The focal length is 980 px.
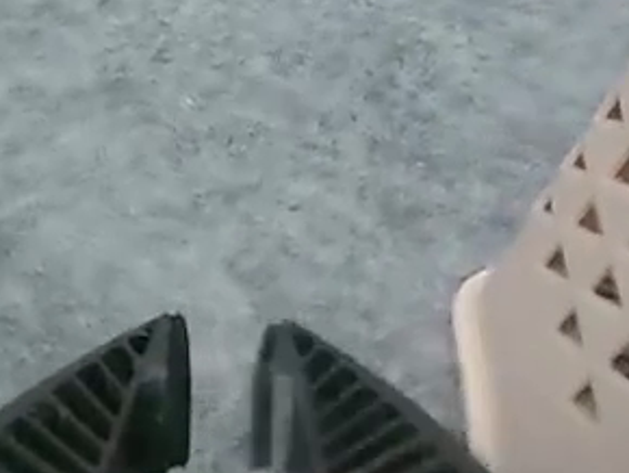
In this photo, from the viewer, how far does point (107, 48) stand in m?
0.242

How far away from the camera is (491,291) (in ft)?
0.719

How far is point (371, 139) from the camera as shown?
0.809 feet

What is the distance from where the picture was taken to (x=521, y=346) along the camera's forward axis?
200 millimetres

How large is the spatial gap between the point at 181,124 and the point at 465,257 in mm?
75

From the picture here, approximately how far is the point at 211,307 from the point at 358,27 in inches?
3.69

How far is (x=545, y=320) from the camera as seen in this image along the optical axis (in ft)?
0.627

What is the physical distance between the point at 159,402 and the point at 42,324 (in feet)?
0.325

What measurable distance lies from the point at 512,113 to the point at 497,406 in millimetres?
87

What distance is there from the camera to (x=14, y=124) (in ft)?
0.743

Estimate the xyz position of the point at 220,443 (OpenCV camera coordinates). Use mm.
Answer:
(-19, 41, 201)

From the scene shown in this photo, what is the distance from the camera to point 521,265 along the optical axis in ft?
0.675

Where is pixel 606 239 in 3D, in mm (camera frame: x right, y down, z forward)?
(49, 0, 172)

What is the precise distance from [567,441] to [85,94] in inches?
5.25

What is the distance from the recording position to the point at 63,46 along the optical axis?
240mm

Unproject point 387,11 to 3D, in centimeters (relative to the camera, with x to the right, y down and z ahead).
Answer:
(2.0, -6.2, 27.0)

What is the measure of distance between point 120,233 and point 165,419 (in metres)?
0.109

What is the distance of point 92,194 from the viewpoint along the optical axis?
22.2cm
